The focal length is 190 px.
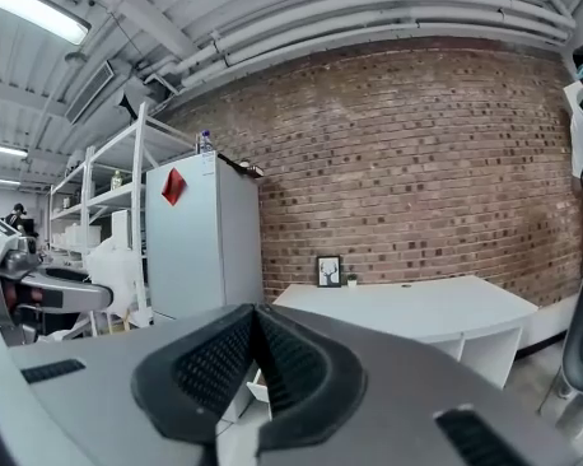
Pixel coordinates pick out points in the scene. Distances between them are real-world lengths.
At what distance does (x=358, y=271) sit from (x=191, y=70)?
211.4 centimetres

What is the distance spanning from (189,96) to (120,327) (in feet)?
7.153

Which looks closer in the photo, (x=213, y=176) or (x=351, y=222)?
(x=213, y=176)

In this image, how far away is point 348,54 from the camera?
45.44 inches

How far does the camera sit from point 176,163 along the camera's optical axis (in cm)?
83.1

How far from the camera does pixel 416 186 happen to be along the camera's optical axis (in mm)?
1130

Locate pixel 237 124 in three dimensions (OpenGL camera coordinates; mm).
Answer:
(-428, 905, -1407)

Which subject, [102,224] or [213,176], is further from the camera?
[102,224]

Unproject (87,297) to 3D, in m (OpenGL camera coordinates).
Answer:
(-0.203, -0.074, -0.129)

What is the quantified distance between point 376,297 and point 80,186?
327.1 centimetres

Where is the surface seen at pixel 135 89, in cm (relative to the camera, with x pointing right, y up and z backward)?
(-143.7, 135.6, -116.5)

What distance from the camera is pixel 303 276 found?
4.394 feet

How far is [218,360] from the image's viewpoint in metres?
0.070

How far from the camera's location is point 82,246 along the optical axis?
1132 millimetres

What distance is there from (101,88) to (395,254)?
9.333ft

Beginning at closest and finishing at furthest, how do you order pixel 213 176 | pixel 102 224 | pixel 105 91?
pixel 213 176 → pixel 105 91 → pixel 102 224

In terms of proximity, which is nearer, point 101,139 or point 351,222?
point 351,222

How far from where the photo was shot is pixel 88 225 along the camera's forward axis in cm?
115.7

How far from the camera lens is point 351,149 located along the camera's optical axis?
1213 millimetres

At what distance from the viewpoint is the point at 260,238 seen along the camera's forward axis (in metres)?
1.325

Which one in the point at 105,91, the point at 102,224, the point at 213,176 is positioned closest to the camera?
the point at 213,176

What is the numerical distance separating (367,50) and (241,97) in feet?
3.653

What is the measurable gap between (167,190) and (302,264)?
95.9 cm
